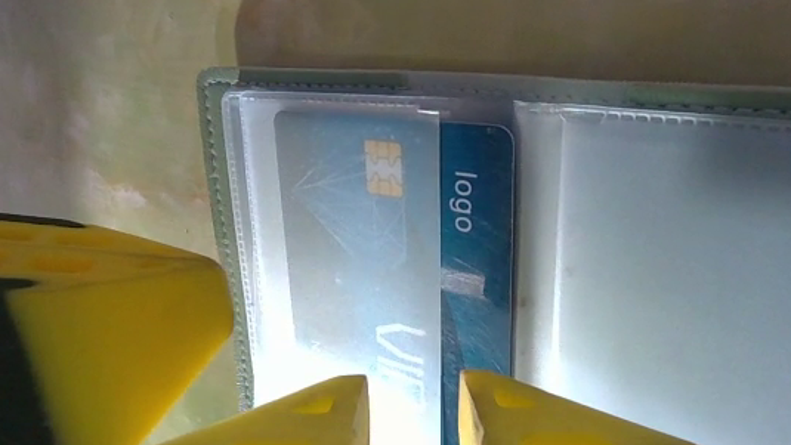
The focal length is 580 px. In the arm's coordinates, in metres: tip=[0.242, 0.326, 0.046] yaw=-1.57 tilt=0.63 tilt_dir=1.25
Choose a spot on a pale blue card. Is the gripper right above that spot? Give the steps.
Pale blue card: at (362, 247)
Spot straight below the gripper: (484, 336)
Offset right in the image ≈ -0.028 m
Offset up in the image ≈ 0.013 m
Image right, in the arm's axes = (cos(yaw), sin(yaw)) = (cos(-1.57), sin(-1.57)) = (0.001, -1.000)
Image up, in the arm's axes = (-sin(yaw), cos(yaw)) = (1.000, 0.001)
Move = offset right × image right + offset up × image up = -0.028 × (0.001, -1.000) + 0.013 × (1.000, 0.001) = (0.013, 0.028) m
New position = tip + move = (0.242, 0.326) + (0.013, 0.028) = (0.255, 0.354) m
Length of the move = √(0.013² + 0.028²) = 0.031 m
Lined up (within 0.02 m)? 0.031 ≥ 0.02, so no
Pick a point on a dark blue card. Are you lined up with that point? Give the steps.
Dark blue card: at (476, 247)
Spot straight below the gripper: (484, 336)
Offset right in the image ≈ -0.001 m
Offset up in the image ≈ 0.018 m
Image right, in the arm's axes = (cos(yaw), sin(yaw)) = (cos(-1.57), sin(-1.57)) = (0.001, -1.000)
Image up, in the arm's axes = (-sin(yaw), cos(yaw)) = (1.000, 0.001)
Move = offset right × image right + offset up × image up = -0.001 × (0.001, -1.000) + 0.018 × (1.000, 0.001) = (0.018, 0.001) m
New position = tip + move = (0.242, 0.326) + (0.018, 0.001) = (0.260, 0.327) m
Length of the move = √(0.018² + 0.001²) = 0.018 m
Lined up (within 0.02 m)? 0.018 < 0.02, so yes
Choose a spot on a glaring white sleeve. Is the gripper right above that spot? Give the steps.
Glaring white sleeve: at (695, 291)
Spot straight below the gripper: (484, 336)
Offset right in the image ≈ 0.036 m
Offset up in the image ≈ 0.018 m
Image right, in the arm's axes = (cos(yaw), sin(yaw)) = (cos(-1.57), sin(-1.57)) = (0.001, -1.000)
Image up, in the arm's axes = (-sin(yaw), cos(yaw)) = (1.000, 0.001)
Move = offset right × image right + offset up × image up = 0.036 × (0.001, -1.000) + 0.018 × (1.000, 0.001) = (0.018, -0.036) m
New position = tip + move = (0.242, 0.326) + (0.018, -0.036) = (0.260, 0.290) m
Length of the move = √(0.018² + (-0.036)²) = 0.040 m
Lined up (within 0.02 m)? 0.040 ≥ 0.02, so no
